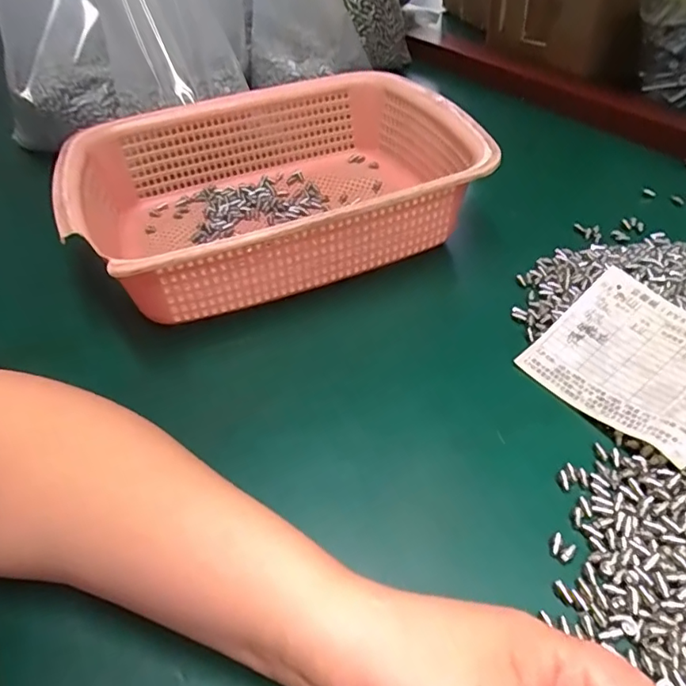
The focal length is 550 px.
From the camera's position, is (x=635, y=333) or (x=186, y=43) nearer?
(x=635, y=333)

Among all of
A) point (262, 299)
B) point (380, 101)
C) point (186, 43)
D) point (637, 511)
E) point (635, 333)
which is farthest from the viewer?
point (380, 101)

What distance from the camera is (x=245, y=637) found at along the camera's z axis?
0.652 feet

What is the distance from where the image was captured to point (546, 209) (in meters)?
0.632

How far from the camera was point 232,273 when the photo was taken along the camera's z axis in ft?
1.148

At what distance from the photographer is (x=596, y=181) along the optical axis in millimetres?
589

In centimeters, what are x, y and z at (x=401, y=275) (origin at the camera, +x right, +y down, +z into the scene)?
(4.4, -5.1, 41.2)

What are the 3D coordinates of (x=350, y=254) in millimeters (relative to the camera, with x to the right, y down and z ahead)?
(5, -61, 375)

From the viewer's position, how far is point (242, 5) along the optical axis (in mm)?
514

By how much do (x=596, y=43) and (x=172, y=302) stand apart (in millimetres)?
500

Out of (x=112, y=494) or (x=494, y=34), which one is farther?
(x=494, y=34)

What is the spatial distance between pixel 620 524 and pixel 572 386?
85 millimetres

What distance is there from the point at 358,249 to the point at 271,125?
0.188m

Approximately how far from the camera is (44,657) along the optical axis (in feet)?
0.796

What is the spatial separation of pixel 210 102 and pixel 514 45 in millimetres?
390

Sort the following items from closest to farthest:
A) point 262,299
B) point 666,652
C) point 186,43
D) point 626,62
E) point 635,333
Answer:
point 666,652, point 635,333, point 262,299, point 186,43, point 626,62

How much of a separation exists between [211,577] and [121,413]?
10.3 centimetres

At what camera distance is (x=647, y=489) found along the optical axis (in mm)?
269

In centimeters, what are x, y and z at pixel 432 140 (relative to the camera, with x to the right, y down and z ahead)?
(7.2, -16.2, 43.7)

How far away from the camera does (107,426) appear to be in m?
0.255

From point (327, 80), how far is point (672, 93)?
34.7cm

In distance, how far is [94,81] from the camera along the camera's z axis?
583 mm

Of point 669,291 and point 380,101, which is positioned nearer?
point 669,291
